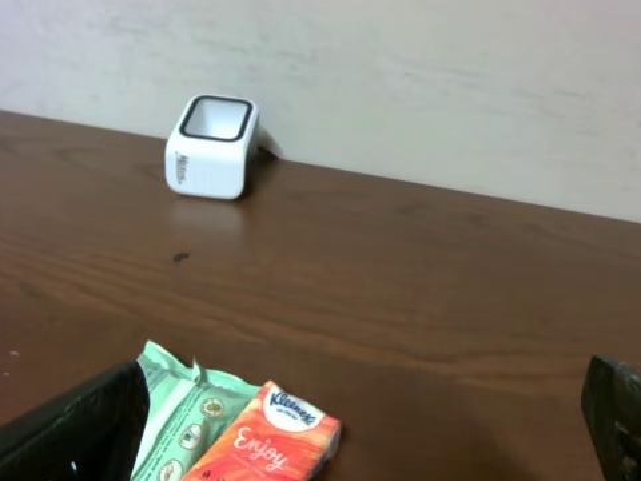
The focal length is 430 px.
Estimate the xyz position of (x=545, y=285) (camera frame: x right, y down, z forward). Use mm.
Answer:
(223, 44, 411)

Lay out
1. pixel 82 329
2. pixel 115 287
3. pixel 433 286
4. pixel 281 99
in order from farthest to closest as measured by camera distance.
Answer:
pixel 281 99, pixel 433 286, pixel 115 287, pixel 82 329

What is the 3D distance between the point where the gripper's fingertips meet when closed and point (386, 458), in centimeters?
18.6

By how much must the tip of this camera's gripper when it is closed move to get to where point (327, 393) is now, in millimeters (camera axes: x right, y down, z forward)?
(-3, 68, 195)

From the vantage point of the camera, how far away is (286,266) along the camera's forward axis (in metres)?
0.408

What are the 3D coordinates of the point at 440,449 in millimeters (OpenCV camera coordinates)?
(73, 128, 259)

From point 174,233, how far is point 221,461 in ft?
0.892

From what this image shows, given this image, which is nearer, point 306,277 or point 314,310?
point 314,310

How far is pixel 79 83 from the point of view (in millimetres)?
637

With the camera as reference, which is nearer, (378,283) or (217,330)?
(217,330)

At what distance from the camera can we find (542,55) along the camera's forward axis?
47.7 centimetres

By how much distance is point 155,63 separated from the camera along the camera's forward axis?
1.957ft

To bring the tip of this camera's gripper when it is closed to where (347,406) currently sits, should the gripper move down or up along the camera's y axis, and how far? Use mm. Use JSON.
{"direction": "down", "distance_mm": 74}

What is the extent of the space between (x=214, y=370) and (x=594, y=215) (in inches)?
20.79

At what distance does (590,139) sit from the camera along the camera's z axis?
0.506 metres

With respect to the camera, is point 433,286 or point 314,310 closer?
point 314,310

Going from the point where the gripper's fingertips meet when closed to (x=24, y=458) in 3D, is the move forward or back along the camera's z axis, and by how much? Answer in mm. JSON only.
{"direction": "back", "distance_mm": 28}

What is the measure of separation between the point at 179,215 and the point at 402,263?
0.779 feet

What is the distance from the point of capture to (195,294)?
0.365 metres

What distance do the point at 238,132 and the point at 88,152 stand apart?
22.0cm

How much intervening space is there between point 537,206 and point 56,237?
1.818ft

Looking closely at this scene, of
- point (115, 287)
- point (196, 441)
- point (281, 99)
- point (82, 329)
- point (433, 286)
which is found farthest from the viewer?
point (281, 99)

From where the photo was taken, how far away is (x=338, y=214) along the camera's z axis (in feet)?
1.638

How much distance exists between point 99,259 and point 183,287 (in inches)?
3.37

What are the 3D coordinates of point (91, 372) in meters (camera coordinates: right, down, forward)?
(-0.148, 0.085, 0.293)

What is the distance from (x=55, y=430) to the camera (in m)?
0.072

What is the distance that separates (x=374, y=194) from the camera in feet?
1.808
